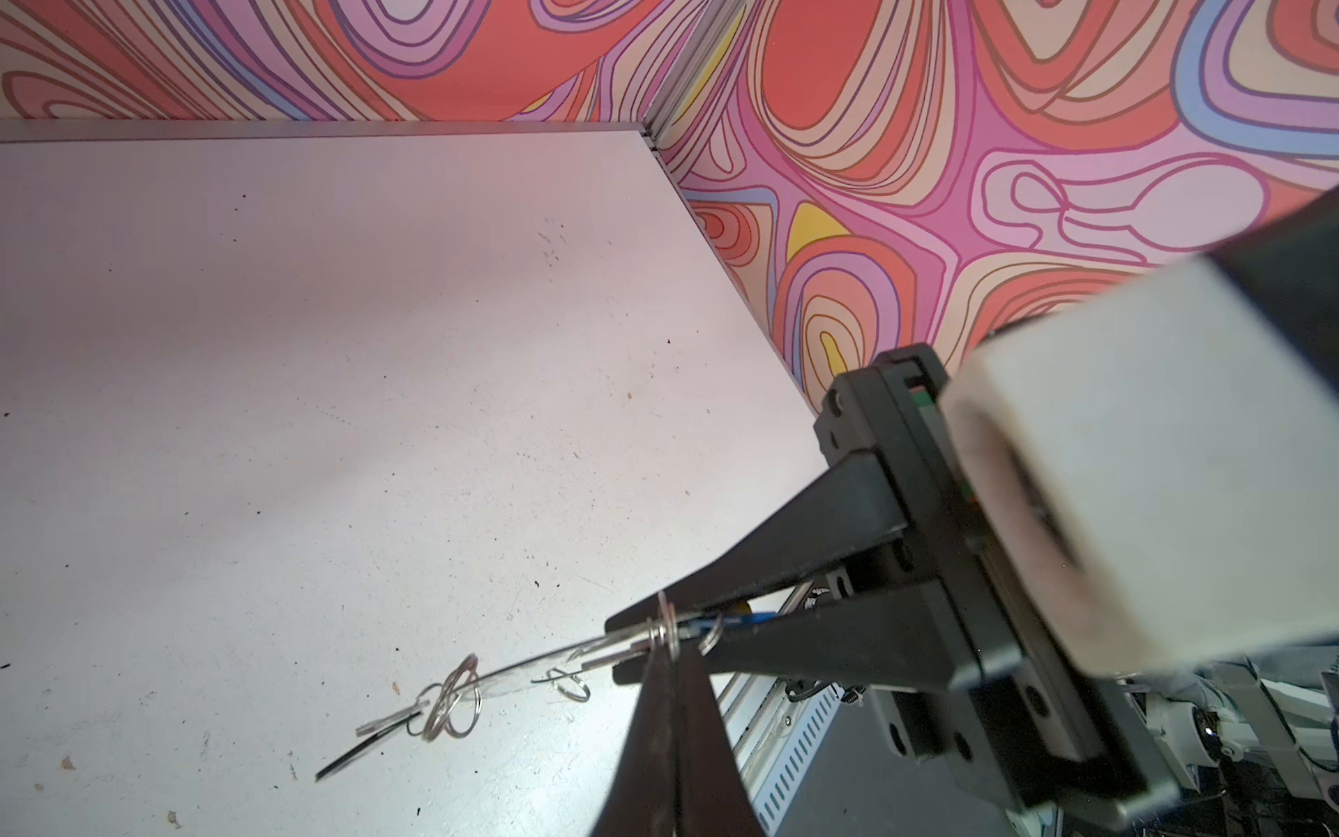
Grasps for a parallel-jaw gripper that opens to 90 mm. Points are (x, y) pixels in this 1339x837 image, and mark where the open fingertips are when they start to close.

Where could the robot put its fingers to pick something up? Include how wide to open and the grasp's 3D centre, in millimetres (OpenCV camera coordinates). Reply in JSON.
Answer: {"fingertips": [[354, 694], [410, 760]], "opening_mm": 62, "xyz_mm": [-216, 219, 347]}

